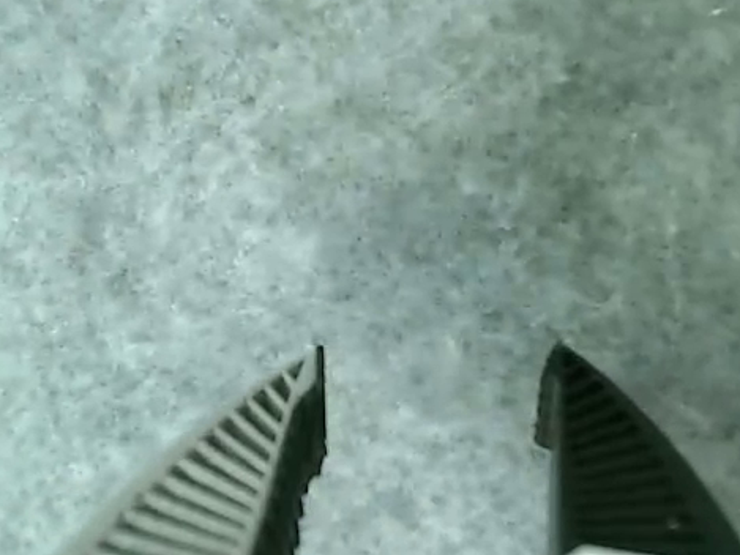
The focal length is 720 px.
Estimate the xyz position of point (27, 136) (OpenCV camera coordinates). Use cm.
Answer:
(-5.8, -2.4, 12.4)

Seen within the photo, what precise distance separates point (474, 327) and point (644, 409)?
3.1 cm

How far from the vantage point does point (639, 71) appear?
4.24 inches

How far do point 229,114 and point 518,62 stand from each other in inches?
1.86

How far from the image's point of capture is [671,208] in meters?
0.112

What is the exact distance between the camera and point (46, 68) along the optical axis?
0.121 metres

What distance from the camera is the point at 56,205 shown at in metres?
0.125

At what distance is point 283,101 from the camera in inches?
4.57

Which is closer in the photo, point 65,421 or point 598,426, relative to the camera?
point 598,426

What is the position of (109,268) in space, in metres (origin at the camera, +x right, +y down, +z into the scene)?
(-0.045, -0.002, 0.126)

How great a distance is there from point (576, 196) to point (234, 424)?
0.205 feet

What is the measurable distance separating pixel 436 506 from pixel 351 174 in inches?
2.32

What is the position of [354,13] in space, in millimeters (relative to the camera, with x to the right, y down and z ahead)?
(-2, -42, 112)

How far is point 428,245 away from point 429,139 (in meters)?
0.017

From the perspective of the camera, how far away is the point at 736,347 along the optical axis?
0.114 metres

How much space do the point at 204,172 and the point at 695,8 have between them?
3.18 inches

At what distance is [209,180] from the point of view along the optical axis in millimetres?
120

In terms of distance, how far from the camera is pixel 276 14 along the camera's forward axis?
11.4 cm

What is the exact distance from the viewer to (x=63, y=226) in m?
0.126
